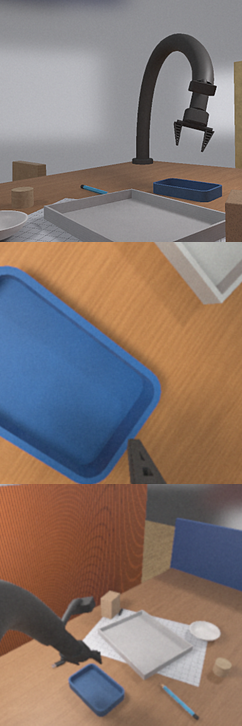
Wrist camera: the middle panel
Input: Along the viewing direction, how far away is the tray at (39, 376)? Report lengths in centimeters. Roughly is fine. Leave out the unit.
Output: 23
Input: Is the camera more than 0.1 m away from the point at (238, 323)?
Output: yes
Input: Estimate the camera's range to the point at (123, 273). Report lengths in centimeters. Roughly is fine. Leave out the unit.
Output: 24
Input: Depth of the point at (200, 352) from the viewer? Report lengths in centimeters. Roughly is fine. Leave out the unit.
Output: 27
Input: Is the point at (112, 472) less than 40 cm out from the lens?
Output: yes
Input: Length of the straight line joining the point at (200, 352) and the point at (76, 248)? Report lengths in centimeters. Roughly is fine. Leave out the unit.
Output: 13
